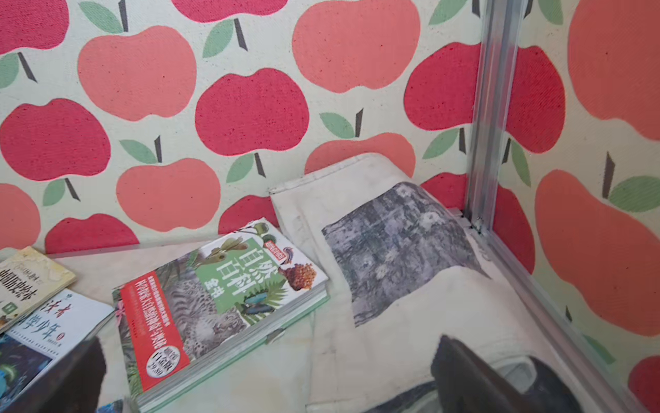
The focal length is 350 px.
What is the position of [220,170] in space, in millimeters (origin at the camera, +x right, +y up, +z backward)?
(-190, 59, -573)

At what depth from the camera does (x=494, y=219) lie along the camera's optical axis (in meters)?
0.639

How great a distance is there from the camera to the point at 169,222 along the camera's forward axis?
1.984ft

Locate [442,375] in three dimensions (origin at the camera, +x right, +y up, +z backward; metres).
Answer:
(0.028, -0.041, -0.105)

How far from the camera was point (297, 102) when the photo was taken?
535mm

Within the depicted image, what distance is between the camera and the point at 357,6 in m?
0.478

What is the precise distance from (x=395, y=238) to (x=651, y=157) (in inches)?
9.90

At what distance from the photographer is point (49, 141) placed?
0.491 m

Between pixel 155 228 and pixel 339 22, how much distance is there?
1.490ft

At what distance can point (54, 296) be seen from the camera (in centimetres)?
48.3

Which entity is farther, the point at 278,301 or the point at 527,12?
the point at 527,12

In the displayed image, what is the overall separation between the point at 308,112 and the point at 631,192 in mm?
377

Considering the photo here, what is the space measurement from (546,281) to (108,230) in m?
0.694

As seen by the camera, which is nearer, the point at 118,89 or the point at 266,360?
the point at 266,360

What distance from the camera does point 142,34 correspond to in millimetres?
447

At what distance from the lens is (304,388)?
39.0 centimetres

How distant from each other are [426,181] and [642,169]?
0.845 feet

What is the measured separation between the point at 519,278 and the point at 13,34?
2.603 ft

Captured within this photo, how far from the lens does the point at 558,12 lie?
0.455 meters

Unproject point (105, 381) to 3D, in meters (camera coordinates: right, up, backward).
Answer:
(-0.263, -0.190, -0.385)

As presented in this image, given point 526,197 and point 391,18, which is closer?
point 391,18
